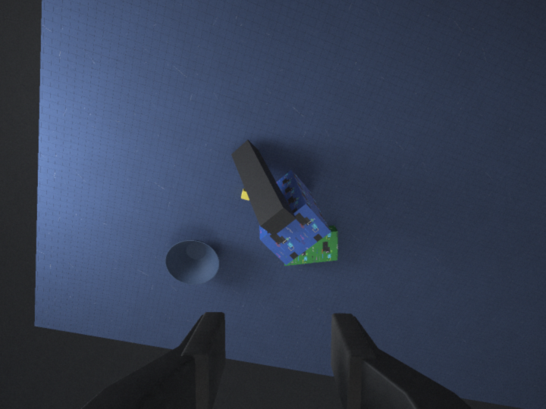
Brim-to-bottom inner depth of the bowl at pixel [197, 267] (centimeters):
5.3cm
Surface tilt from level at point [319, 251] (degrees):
0 degrees
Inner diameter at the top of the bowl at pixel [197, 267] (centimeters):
12.1cm
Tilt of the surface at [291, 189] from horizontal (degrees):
90 degrees
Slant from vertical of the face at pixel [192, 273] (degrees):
35 degrees
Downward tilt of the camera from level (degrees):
66 degrees
